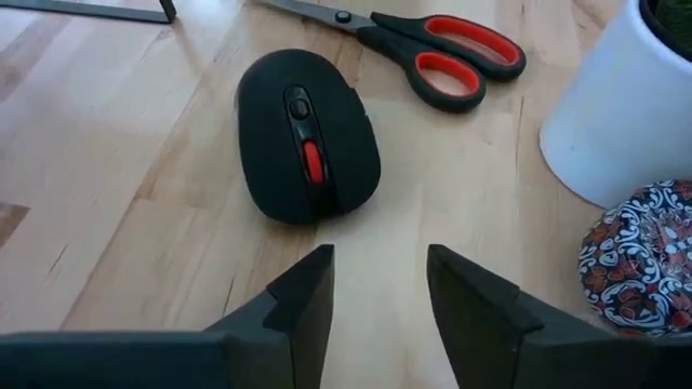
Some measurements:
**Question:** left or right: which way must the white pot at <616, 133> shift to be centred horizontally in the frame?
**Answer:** left

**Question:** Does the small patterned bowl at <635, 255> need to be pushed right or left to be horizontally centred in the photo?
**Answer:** left

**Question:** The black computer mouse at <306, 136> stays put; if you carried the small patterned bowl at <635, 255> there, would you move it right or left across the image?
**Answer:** left

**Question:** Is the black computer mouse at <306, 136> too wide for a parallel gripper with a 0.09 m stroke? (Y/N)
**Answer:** N

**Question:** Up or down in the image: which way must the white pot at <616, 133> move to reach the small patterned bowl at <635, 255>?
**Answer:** down

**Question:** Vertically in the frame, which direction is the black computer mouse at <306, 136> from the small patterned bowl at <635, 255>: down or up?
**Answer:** up

